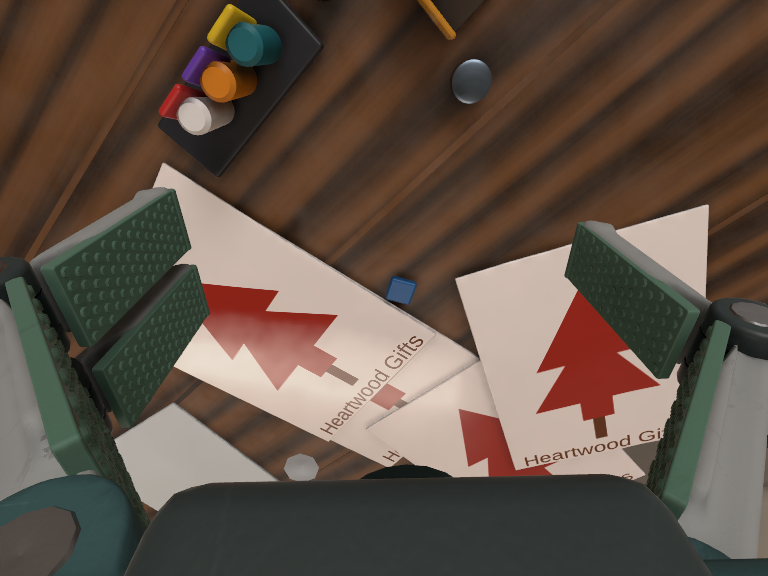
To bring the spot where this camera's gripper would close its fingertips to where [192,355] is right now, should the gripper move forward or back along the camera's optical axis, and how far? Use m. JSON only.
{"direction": "forward", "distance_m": 0.275}

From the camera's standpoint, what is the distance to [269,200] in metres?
0.36

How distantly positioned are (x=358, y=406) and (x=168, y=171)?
1.042 ft

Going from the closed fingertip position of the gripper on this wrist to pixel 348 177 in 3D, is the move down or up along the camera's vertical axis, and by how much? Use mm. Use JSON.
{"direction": "up", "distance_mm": 79}

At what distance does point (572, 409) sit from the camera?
0.46m

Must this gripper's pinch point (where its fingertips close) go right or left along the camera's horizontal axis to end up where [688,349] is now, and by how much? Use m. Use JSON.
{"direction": "right", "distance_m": 0.093}

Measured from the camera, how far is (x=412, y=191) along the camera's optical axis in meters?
0.35

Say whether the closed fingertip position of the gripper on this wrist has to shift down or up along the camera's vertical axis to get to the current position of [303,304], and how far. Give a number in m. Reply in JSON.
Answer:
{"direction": "down", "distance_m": 0.032}

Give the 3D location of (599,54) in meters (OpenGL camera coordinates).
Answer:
(0.155, 0.168, -0.287)

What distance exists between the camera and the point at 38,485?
0.161ft

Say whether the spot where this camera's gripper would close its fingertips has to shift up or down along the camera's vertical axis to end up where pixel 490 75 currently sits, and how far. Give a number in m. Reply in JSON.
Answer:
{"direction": "up", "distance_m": 0.134}

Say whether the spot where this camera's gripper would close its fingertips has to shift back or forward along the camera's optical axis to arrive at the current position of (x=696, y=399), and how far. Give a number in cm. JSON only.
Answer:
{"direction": "back", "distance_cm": 9.2}

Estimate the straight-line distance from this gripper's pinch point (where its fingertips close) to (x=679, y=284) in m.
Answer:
0.11

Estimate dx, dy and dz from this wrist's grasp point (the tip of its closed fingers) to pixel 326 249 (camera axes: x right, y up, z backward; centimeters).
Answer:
(-5.4, 2.1, -20.4)

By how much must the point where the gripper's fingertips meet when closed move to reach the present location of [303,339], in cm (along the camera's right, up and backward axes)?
(-8.6, -7.1, -25.4)

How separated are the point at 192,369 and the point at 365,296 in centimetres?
22.9

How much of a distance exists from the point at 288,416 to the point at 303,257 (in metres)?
0.23

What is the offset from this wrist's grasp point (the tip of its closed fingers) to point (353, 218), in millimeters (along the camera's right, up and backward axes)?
(-27, 48, -187)

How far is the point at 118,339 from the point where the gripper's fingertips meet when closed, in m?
0.10

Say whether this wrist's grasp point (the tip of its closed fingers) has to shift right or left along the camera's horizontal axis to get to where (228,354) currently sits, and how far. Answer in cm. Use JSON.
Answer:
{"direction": "left", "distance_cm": 17.3}
